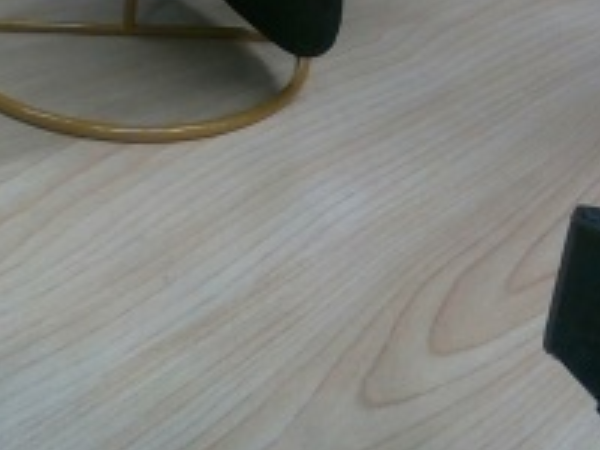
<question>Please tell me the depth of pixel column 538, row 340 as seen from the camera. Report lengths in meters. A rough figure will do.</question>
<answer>Close to 0.20 m.</answer>
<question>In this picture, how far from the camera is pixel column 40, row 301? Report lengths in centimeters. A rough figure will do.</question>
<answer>It's roughly 17 cm from the lens.</answer>
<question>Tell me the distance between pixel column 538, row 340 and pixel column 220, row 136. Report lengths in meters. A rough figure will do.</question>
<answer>About 0.12 m apart.</answer>
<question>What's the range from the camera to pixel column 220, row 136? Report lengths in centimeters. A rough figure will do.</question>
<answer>24 cm, roughly.</answer>
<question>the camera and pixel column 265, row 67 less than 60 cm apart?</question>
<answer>Yep</answer>
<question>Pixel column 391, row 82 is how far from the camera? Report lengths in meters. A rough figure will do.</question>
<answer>About 0.29 m.</answer>
